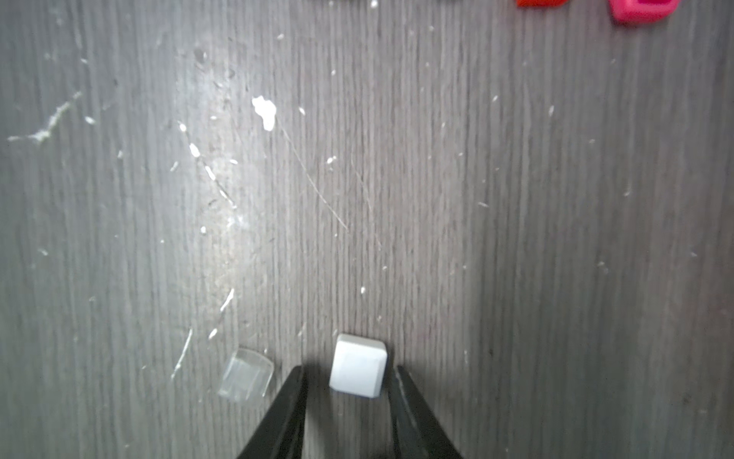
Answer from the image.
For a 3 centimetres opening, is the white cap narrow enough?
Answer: Yes
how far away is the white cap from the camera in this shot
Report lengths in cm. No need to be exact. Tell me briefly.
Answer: Depth: 9 centimetres.
